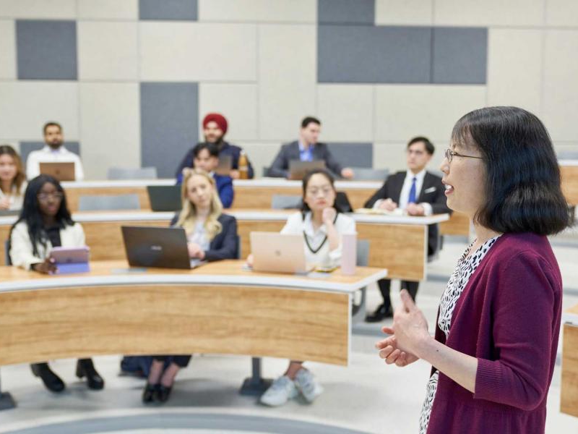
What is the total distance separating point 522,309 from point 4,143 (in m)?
7.51

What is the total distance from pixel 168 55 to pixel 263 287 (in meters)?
5.19

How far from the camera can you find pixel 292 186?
5.81 meters

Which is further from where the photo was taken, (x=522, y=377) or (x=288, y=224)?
(x=288, y=224)

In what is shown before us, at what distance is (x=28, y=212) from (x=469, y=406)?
2.98 metres

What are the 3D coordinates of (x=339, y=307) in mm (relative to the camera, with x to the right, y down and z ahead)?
(218, 391, 3022)

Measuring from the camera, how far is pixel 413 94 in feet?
26.1

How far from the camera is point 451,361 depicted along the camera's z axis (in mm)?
1170

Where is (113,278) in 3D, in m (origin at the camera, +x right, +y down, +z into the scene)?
(-0.80, 0.28, 3.16)

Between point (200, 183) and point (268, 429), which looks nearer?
point (268, 429)

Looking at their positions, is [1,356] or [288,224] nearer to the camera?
[1,356]

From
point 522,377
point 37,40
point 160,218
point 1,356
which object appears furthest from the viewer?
point 37,40

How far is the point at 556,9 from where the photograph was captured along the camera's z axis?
786 cm

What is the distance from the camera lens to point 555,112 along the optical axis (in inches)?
315

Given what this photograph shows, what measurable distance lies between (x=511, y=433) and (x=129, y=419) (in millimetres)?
2449

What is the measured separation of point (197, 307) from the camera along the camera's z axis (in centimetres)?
320

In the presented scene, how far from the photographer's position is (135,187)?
602cm

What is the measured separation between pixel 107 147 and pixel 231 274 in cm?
495

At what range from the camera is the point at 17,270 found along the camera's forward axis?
3.38 meters

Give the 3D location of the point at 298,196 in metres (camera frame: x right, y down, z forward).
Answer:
(0.07, -0.16, 5.28)

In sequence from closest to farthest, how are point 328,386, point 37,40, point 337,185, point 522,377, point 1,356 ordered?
point 522,377 → point 1,356 → point 328,386 → point 337,185 → point 37,40

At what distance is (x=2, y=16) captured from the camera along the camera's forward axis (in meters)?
7.48

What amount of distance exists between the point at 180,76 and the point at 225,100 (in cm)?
56
